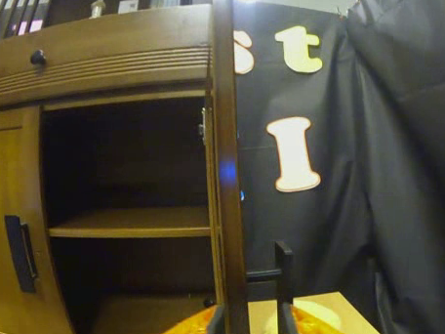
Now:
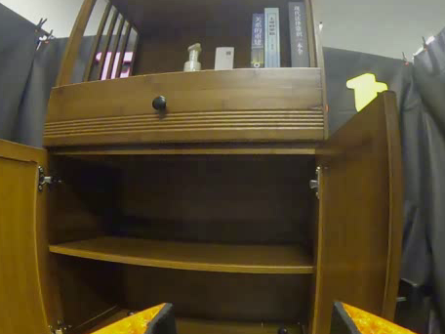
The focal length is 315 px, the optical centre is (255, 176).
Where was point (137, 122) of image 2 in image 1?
[18, 81]
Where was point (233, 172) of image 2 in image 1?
[139, 131]
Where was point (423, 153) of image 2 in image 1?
[356, 107]
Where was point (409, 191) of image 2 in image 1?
[343, 147]
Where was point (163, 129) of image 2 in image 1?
[42, 84]
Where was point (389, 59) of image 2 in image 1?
[322, 12]
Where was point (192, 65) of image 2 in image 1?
[94, 22]
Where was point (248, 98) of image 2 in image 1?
[129, 41]
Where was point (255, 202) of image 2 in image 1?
[164, 162]
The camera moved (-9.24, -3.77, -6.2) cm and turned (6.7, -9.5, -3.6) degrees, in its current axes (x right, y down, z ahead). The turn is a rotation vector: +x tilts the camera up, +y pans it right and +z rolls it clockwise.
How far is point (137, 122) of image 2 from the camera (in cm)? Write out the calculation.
Match in image 1: (18, 81)
Lens distortion: too large to triangulate
Depth ≈ 50.7 cm
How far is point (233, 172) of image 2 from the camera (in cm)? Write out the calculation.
Match in image 1: (139, 131)
Lens distortion: too large to triangulate
Depth ≈ 82.0 cm
